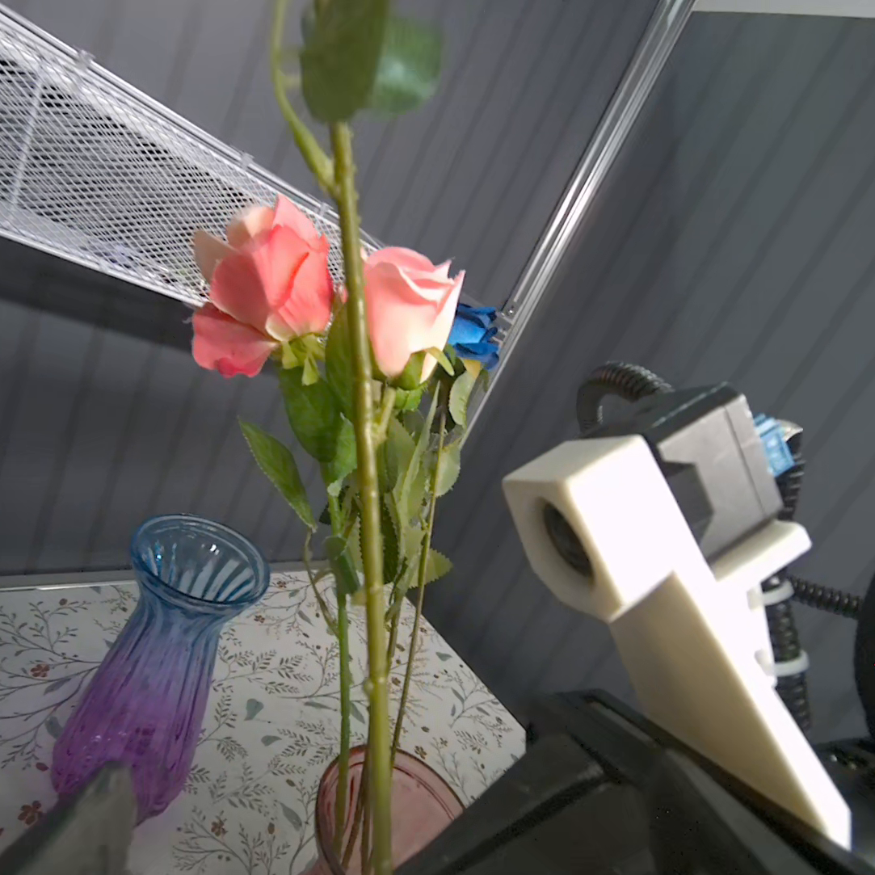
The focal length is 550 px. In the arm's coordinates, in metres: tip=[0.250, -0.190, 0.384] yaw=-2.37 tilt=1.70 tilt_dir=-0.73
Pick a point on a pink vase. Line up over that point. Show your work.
Pink vase: at (420, 790)
Going straight down, the gripper lands: below the picture
Offset right in the picture ≈ 0.100 m
Offset up in the picture ≈ 0.182 m
Picture right, in the arm's axes = (cos(yaw), sin(yaw)) = (cos(-2.37), sin(-2.37)) = (-0.717, -0.697)
Picture up, in the arm's axes = (-sin(yaw), cos(yaw)) = (0.697, -0.717)
Move = offset right * picture right + offset up * picture up = 0.100 * (-0.717, -0.697) + 0.182 * (0.697, -0.717) = (0.055, -0.200) m
Target = tip + move = (0.250, -0.190) + (0.055, -0.200) = (0.305, -0.390) m
Length of the move = sqrt(0.055^2 + (-0.200)^2) = 0.207 m
Already lined up (within 0.02 m)? 0.207 >= 0.02, so no
